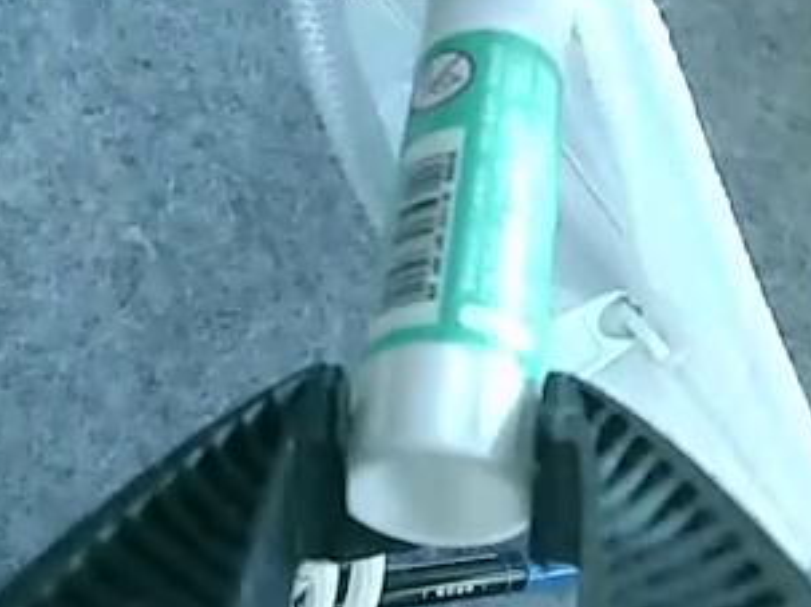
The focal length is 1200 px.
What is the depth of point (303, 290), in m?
0.311
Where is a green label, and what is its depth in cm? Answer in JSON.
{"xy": [469, 274], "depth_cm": 13.5}
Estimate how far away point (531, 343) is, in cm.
13.4
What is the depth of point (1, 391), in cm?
27.1
